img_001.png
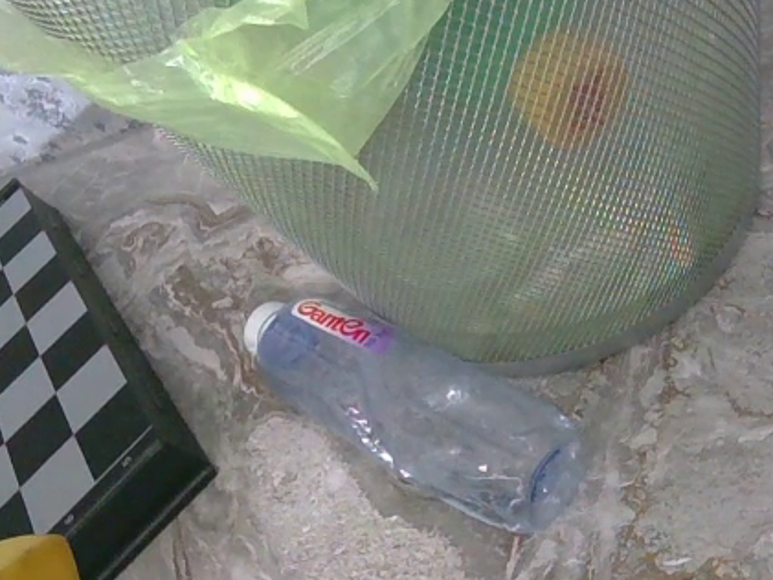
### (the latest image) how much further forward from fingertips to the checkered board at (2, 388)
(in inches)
11.9 inches

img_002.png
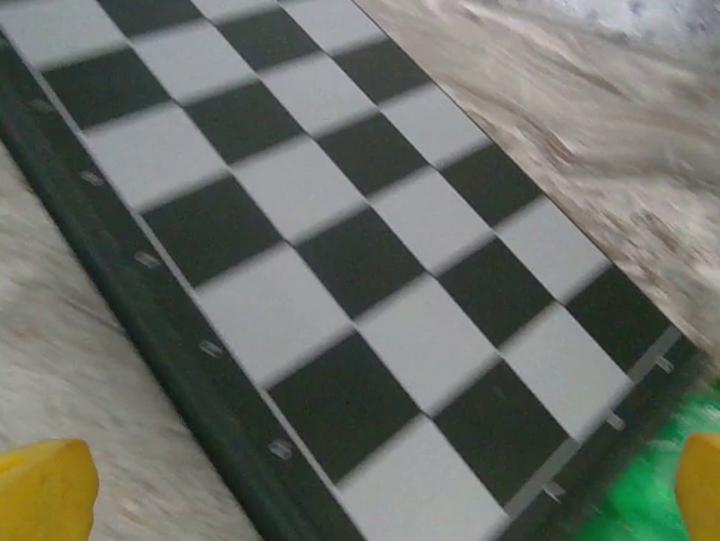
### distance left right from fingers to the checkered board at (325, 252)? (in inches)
left by 0.8 inches

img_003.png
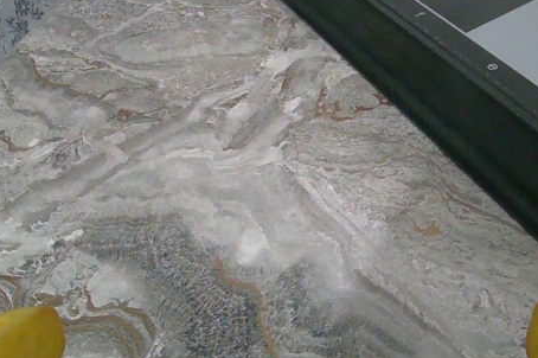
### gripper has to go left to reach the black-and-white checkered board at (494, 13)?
no

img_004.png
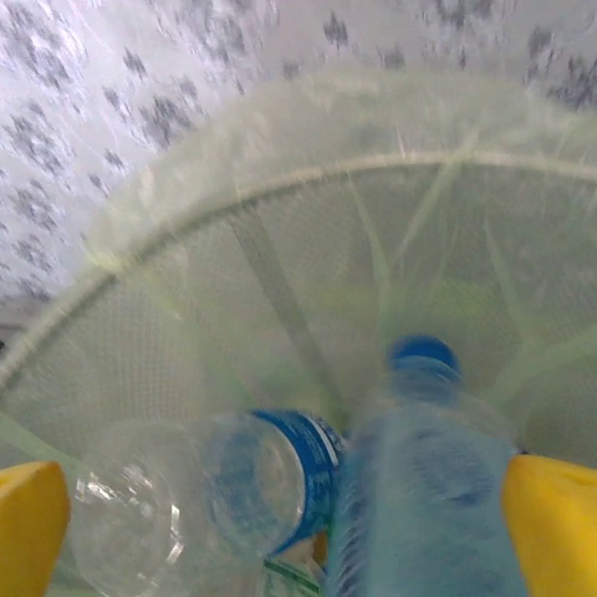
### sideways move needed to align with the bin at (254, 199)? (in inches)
left by 0.4 inches

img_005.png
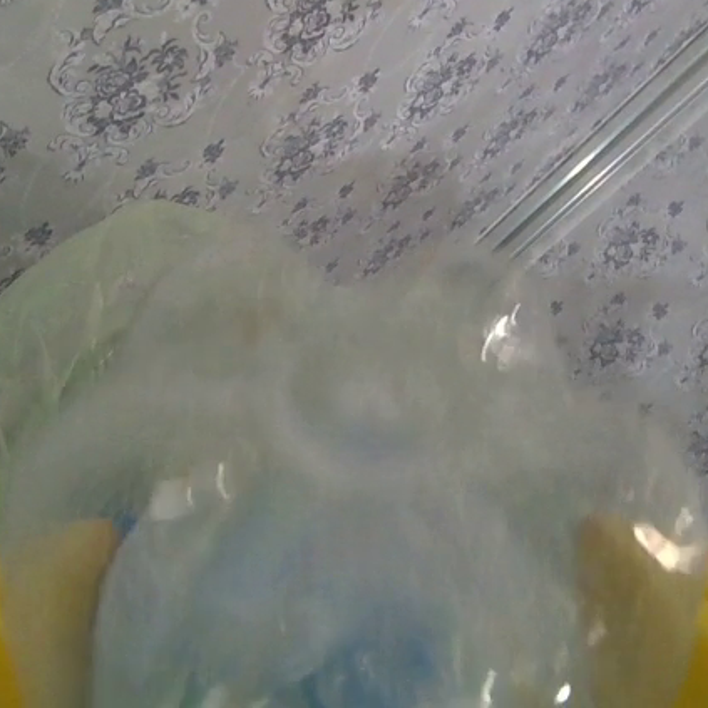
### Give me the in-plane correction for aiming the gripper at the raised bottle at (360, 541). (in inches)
right by 0.1 inches and up by 1.1 inches

